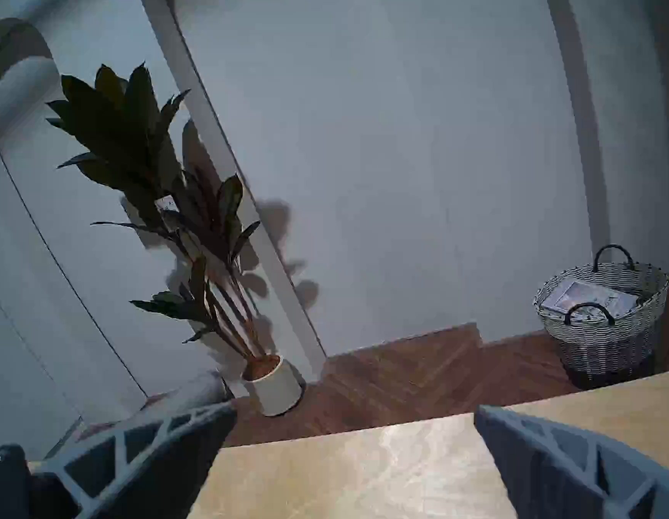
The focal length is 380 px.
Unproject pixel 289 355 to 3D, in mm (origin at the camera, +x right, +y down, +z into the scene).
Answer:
(-222, 456, 1780)

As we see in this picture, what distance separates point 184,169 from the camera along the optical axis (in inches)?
59.75

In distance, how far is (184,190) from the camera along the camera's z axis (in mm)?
1452

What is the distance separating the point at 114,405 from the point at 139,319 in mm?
626

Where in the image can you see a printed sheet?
(587,298)

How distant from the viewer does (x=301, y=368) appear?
180.7cm

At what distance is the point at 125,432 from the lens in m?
0.08

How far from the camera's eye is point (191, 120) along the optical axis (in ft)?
4.75

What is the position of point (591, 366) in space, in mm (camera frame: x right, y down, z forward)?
(791, 317, 1027)

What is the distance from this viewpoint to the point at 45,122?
1.75m

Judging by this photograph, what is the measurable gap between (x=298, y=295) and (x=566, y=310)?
121.0 centimetres

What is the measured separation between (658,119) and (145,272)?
8.081ft

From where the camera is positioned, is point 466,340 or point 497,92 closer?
point 497,92

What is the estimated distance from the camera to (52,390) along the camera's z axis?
2.15 meters

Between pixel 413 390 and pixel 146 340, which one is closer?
pixel 413 390

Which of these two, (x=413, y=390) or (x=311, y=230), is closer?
(x=413, y=390)

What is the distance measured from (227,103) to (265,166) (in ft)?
0.99

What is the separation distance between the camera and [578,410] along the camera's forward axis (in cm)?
26.2
